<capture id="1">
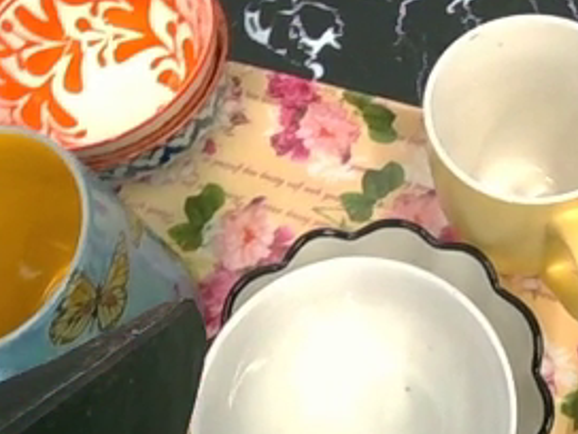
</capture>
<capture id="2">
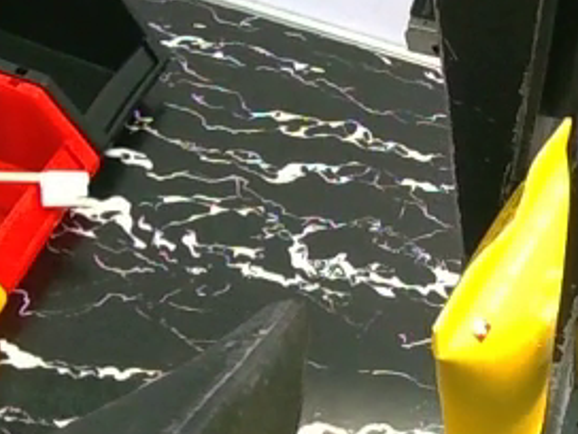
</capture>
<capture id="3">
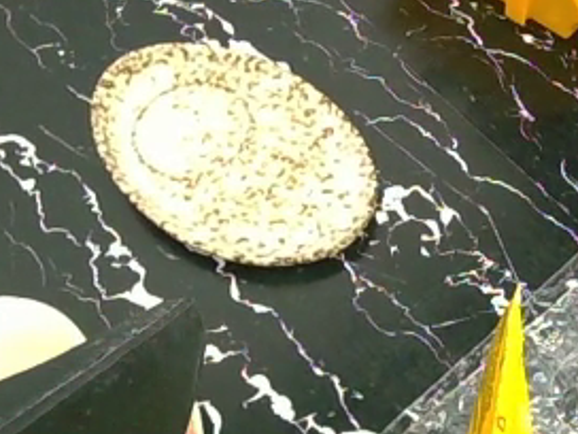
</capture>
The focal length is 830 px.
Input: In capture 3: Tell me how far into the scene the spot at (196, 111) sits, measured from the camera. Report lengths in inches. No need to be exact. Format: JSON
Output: {"estimate_in": 19}
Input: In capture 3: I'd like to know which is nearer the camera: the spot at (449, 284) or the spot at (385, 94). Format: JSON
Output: {"estimate": "spot at (449, 284)"}
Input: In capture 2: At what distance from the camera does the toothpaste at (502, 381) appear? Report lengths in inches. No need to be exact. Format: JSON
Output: {"estimate_in": 5}
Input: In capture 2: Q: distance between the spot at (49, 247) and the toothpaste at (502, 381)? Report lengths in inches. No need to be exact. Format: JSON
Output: {"estimate_in": 20}
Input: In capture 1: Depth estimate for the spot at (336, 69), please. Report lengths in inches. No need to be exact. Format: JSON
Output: {"estimate_in": 17}
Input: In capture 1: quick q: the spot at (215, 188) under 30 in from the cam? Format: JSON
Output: {"estimate": true}
